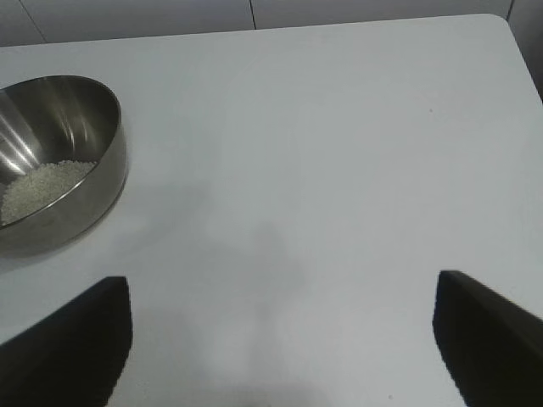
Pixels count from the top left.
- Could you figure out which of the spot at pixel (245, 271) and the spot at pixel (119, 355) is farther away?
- the spot at pixel (245, 271)
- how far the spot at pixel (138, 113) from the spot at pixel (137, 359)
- 0.322m
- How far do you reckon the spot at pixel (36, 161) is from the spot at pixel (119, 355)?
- 0.458m
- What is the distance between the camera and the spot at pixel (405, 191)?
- 0.432m
